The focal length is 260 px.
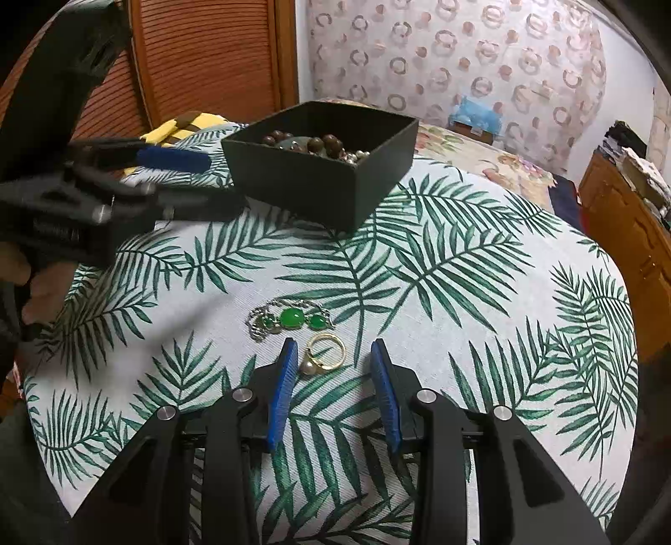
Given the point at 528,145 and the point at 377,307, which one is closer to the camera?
the point at 377,307

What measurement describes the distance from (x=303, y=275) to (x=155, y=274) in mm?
120

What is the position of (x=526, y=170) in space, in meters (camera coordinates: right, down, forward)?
(0.897, -0.525, 0.870)

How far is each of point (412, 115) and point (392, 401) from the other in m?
2.16

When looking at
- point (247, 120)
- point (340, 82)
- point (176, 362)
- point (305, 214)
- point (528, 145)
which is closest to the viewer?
point (176, 362)

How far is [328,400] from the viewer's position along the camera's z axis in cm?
11.7

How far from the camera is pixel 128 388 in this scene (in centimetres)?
11.3

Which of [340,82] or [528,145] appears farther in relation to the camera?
[340,82]

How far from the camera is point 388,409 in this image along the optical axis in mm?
75

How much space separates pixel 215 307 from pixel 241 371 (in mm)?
47

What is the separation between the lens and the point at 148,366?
12.3 cm

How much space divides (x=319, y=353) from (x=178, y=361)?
8.4cm

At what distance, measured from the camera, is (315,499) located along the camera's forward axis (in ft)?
0.28

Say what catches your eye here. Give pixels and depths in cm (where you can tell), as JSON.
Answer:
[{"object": "pearl", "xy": [325, 354], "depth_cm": 13.1}, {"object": "green-stone silver bracelet", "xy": [291, 318]}, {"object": "round table", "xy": [482, 302], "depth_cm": 14.7}]

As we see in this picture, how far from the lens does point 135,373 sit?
0.12 meters

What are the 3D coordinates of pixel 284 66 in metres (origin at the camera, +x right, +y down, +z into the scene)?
(-0.264, -1.154, 1.001)

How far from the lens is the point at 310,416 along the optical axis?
4.42 inches

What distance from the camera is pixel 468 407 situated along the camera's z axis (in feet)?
0.36
